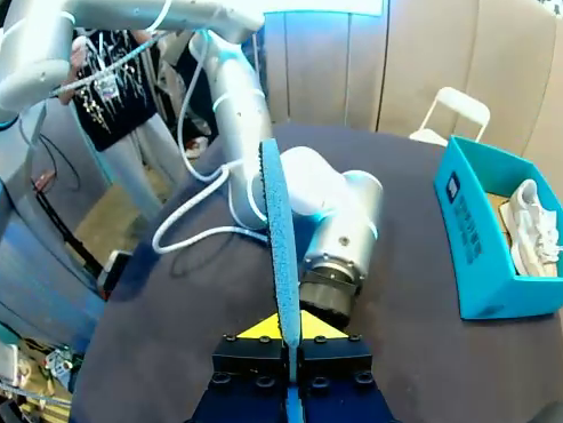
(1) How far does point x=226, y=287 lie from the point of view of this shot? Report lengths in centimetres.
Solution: 38.1 cm
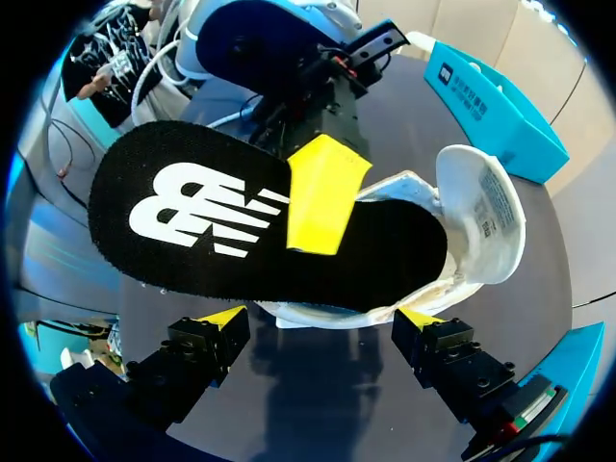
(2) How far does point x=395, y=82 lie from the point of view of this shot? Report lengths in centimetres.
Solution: 37.4 cm
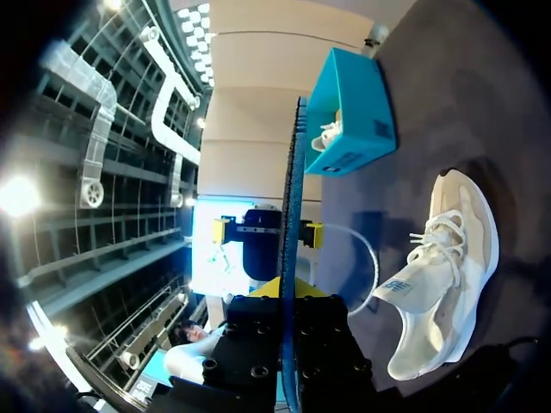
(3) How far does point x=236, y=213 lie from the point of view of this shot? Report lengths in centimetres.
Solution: 181.4 cm
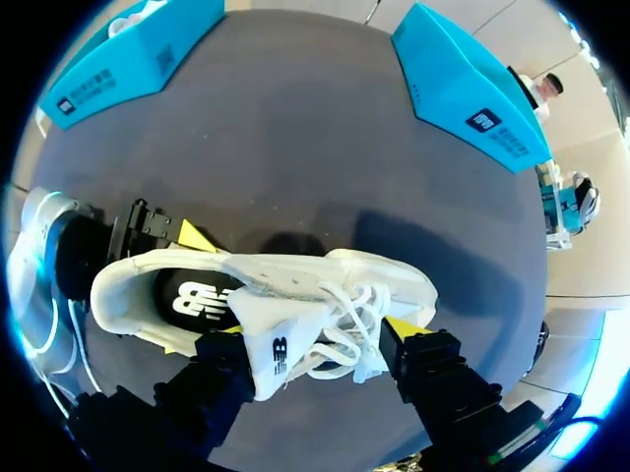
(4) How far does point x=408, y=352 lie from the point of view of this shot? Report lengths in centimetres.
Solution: 7.3 cm
